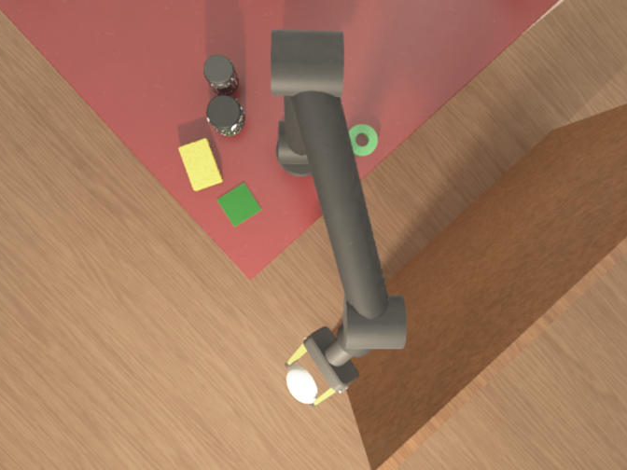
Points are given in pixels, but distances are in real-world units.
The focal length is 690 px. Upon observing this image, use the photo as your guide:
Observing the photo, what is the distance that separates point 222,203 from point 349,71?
0.43m

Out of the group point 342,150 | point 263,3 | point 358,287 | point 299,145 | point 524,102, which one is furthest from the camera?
point 524,102

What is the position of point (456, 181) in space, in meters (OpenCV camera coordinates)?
(0.510, -0.191, 2.423)

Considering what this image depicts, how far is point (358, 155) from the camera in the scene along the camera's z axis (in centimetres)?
158.9

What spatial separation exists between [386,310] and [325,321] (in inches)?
52.70

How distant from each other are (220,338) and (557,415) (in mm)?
1244

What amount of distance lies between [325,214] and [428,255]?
1256mm

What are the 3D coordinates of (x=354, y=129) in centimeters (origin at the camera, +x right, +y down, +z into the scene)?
(9.4, -24.5, 158.1)

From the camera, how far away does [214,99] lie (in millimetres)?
1474

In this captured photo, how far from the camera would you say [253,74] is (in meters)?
1.59

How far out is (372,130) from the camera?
1582 millimetres

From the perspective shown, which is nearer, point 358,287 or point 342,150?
point 342,150

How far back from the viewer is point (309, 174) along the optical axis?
1.57 m

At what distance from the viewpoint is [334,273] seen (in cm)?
241.7

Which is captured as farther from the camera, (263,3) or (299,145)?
(263,3)

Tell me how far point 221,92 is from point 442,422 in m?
0.87

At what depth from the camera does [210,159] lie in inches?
61.32

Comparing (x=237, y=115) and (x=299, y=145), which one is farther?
(x=237, y=115)

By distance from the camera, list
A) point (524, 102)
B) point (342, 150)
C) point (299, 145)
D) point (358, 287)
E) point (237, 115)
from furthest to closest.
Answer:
point (524, 102)
point (237, 115)
point (299, 145)
point (358, 287)
point (342, 150)

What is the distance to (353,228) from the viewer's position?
39.96 inches

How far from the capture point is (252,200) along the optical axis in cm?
159.2

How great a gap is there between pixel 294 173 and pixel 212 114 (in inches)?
8.98

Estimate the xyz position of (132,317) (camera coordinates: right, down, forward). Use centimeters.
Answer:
(-62.3, 28.5, 239.9)
